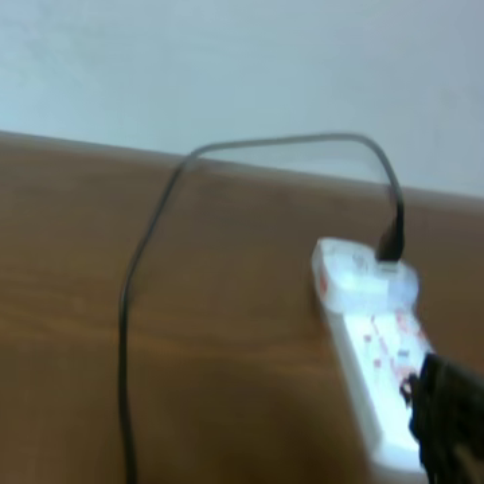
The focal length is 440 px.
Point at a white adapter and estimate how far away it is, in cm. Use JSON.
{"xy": [366, 288], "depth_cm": 31.1}
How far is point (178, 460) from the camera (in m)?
0.244
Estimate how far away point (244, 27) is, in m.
0.509
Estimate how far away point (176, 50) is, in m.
0.527
